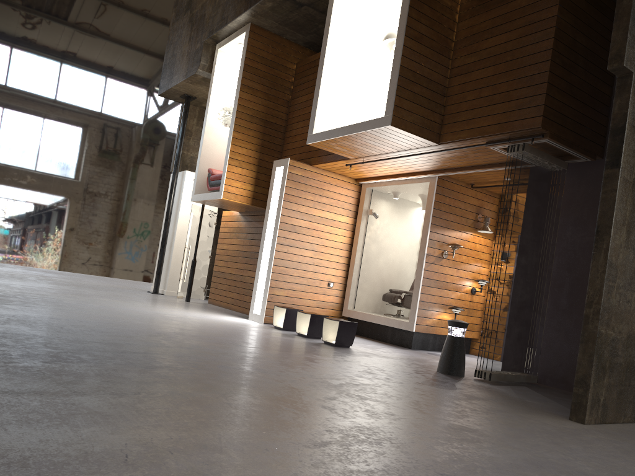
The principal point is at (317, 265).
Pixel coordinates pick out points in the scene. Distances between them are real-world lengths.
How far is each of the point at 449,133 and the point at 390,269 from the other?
171 inches

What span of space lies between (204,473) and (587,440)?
127 inches

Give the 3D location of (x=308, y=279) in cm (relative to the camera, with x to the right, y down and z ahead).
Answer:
(-17, 28, 1051)

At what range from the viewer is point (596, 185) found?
7.21m

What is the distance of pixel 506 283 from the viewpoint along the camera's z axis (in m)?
6.78

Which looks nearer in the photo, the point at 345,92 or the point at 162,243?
the point at 345,92

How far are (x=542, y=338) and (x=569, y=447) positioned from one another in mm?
3603

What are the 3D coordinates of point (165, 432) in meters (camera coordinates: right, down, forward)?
(-0.77, 0.85, 2.79)

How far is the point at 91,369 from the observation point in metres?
4.01

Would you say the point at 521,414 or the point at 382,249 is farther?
the point at 382,249

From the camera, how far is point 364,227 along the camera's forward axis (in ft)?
36.0

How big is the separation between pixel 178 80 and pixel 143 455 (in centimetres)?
1212

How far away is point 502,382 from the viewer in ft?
22.8

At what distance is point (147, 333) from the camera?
6338mm

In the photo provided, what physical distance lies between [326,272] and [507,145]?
183 inches

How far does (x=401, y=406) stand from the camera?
440 centimetres

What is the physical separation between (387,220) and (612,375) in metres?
6.63

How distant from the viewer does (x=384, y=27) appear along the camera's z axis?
940 centimetres

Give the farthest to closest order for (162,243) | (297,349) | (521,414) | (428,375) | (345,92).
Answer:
(162,243)
(345,92)
(297,349)
(428,375)
(521,414)

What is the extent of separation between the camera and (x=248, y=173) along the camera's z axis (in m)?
11.0

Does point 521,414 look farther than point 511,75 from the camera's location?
No

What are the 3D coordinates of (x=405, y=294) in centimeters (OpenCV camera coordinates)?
(170, 55, 1058)

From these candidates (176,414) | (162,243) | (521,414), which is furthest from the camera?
(162,243)
